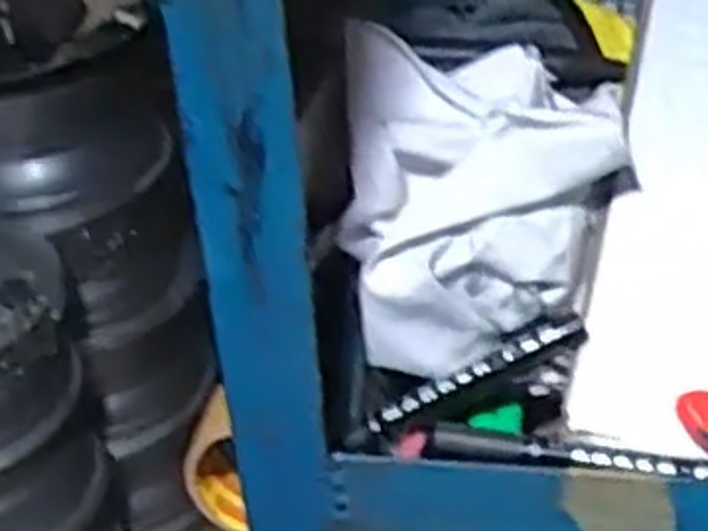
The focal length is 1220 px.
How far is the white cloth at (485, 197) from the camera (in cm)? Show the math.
Edge pixels: (380, 24), (380, 368)
Actual size ~ 16.0 cm
Size in pixels = 368 - 24 = 344 px
Distance = focal length * actual size / size in pixels = 1220 * 16.0 / 344 = 56.7 cm
